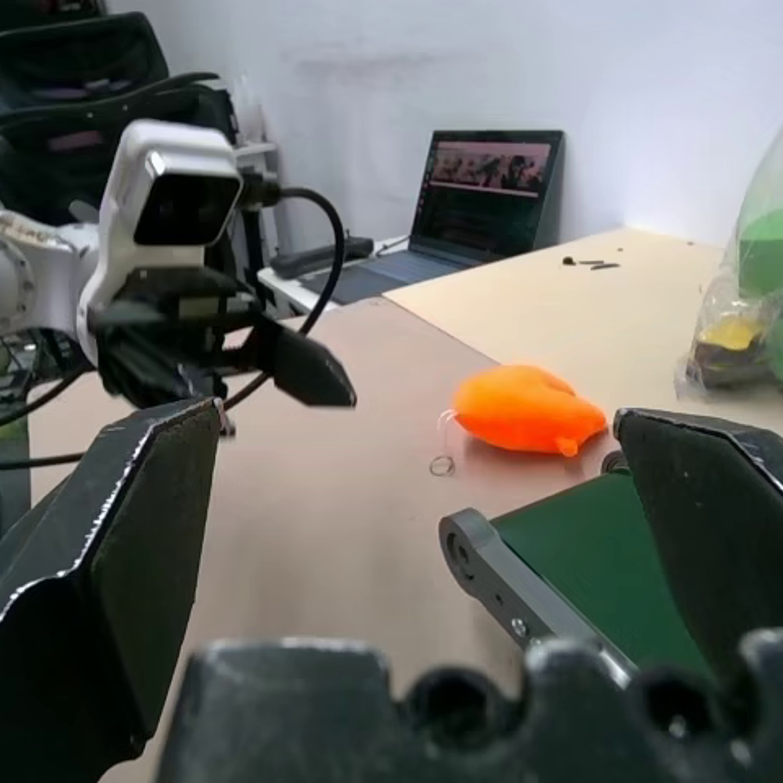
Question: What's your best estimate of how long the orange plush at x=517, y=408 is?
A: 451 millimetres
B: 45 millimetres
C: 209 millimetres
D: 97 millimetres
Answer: D: 97 millimetres

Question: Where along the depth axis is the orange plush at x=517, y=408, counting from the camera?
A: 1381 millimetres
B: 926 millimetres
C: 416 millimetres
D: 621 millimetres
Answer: C: 416 millimetres

